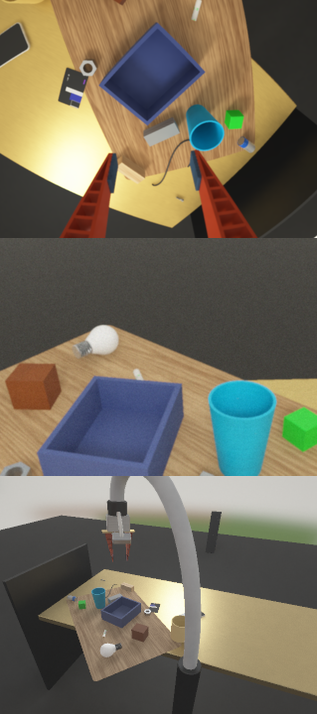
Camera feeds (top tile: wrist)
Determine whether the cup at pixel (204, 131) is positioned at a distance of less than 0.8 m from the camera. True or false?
true
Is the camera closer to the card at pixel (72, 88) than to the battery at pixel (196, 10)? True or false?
false
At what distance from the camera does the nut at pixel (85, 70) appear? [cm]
39.4 cm, roughly.
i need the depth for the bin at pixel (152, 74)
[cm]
The depth is 41.6 cm.
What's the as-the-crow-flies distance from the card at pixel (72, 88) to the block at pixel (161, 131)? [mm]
approx 221 mm
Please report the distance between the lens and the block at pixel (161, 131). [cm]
Roughly 45.5 cm from the viewpoint.
